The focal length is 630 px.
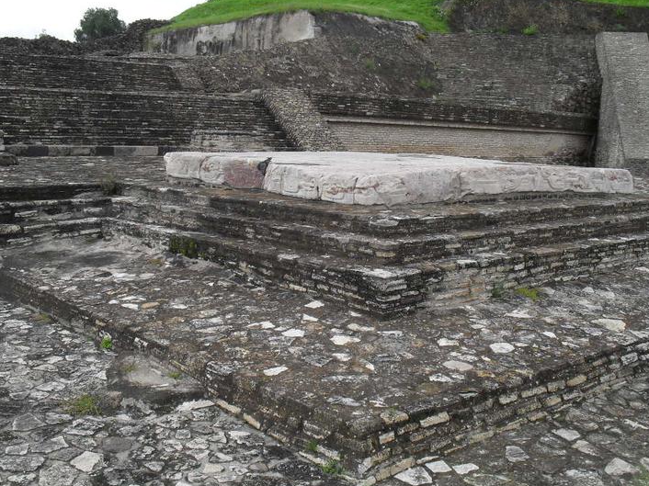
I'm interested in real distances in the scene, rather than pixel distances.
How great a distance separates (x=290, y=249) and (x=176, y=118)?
21.9 feet

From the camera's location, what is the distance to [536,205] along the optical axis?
4859 mm

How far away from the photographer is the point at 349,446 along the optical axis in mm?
2190

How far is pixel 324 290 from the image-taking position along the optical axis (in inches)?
139

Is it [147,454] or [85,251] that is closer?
[147,454]

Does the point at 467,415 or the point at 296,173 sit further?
the point at 296,173

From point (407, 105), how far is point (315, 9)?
5920mm

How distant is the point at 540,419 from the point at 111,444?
1.73 m

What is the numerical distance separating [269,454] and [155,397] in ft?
2.09

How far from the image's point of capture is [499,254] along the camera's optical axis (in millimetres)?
3986

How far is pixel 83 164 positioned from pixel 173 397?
17.8ft

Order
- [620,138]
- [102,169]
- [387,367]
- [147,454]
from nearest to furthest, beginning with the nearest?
1. [147,454]
2. [387,367]
3. [102,169]
4. [620,138]

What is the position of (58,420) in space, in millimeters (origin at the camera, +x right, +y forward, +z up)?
(-1060, 2525, -707)

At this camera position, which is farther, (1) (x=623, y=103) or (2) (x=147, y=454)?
(1) (x=623, y=103)

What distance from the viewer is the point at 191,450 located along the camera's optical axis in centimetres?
232

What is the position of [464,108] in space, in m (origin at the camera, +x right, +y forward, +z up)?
(2.82, 12.76, 2.70)

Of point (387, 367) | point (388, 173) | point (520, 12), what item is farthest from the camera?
point (520, 12)

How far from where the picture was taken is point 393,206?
4.25 meters

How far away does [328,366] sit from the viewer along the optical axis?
8.97ft

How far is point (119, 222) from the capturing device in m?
5.23

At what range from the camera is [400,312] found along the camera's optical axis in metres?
3.33

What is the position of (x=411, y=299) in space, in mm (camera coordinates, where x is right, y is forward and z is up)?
(463, 3383, -304)

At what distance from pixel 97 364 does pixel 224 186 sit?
254 centimetres
